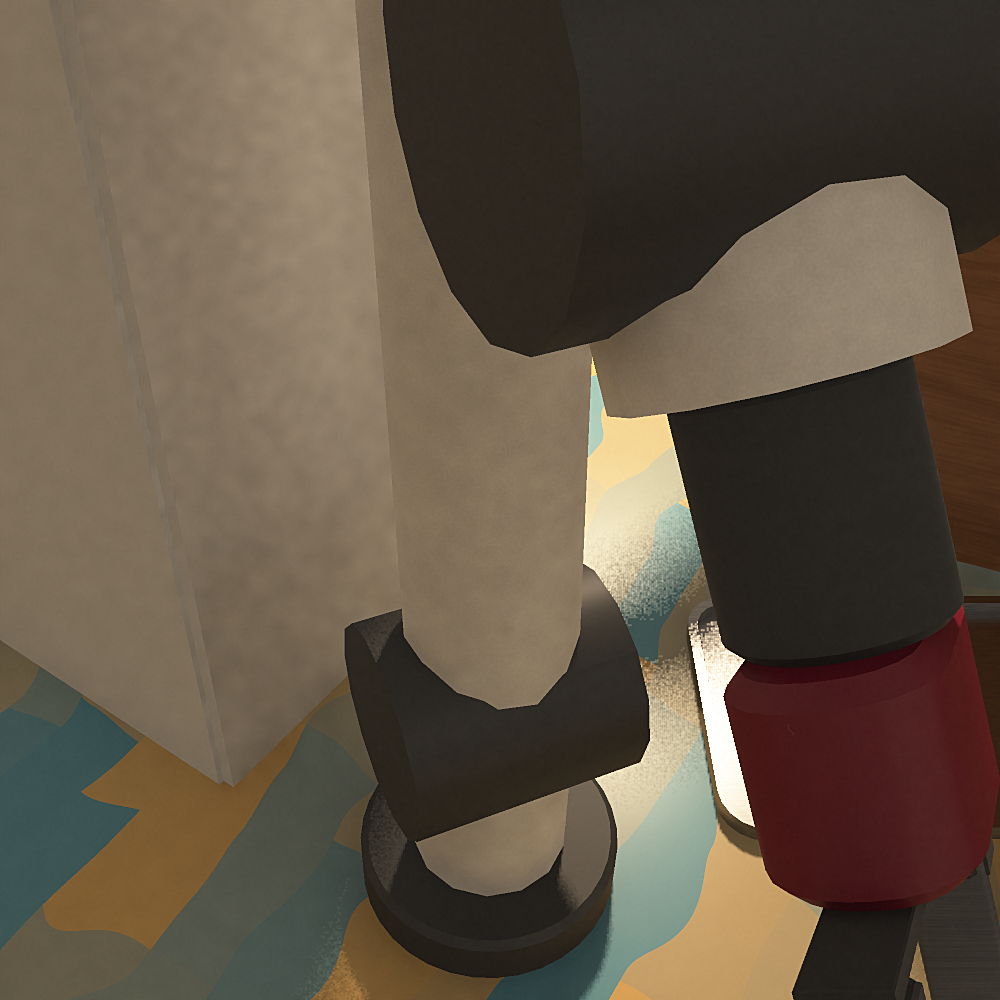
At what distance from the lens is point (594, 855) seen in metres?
0.681

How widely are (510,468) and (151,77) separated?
7.99 inches

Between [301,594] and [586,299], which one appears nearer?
[586,299]

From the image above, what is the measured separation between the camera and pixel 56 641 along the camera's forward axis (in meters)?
0.776

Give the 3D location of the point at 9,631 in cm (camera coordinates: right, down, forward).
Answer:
(-31.4, 8.4, 81.4)

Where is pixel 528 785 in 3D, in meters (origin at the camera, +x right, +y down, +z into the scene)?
(0.013, 0.131, 0.581)

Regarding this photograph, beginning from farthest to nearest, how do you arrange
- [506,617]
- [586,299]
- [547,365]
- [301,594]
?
[301,594] → [506,617] → [547,365] → [586,299]

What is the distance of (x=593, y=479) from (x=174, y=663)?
38.2 cm

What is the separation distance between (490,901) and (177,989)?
0.551 feet

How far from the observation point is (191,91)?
506 mm

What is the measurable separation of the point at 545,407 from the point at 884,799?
0.238 m

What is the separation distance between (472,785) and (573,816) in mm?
151

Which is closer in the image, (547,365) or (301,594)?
(547,365)

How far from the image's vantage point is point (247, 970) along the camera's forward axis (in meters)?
0.666

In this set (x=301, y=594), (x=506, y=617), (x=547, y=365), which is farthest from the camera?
(x=301, y=594)

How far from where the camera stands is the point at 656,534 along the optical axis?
3.017ft

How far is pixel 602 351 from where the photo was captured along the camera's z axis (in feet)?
0.917

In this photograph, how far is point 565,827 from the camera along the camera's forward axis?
69.4 cm

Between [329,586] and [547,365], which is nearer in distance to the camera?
[547,365]

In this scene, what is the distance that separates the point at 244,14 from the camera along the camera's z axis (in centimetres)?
51.3

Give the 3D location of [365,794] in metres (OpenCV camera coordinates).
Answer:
(-0.079, 0.173, 0.749)

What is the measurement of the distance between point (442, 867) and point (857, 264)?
487 mm

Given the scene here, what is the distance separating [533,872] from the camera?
66.2cm
